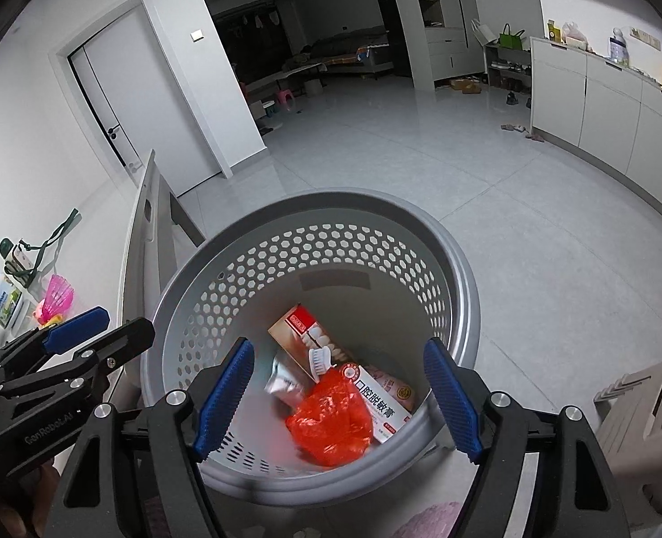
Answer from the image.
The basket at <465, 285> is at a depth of 5.9 in.
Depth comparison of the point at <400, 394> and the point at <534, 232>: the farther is the point at <534, 232>.
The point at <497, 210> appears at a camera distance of 45.2 in.
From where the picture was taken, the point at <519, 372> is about 26.9 in away.
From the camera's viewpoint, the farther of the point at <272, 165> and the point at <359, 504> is the point at <272, 165>.
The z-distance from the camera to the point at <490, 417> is 2.5 in.
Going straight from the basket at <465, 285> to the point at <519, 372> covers 31.8 in.
